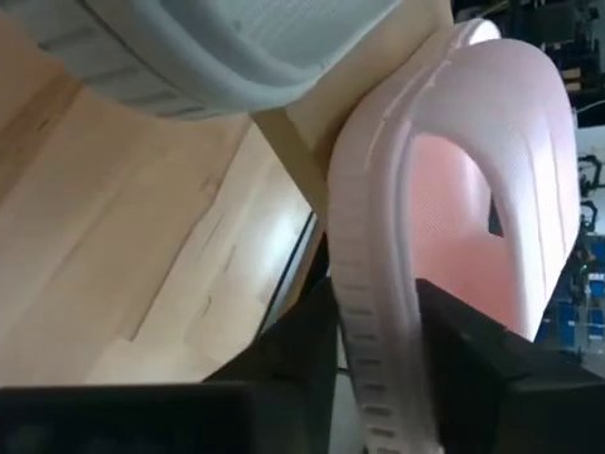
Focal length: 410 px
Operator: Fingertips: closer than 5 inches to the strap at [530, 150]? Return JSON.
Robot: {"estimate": true}
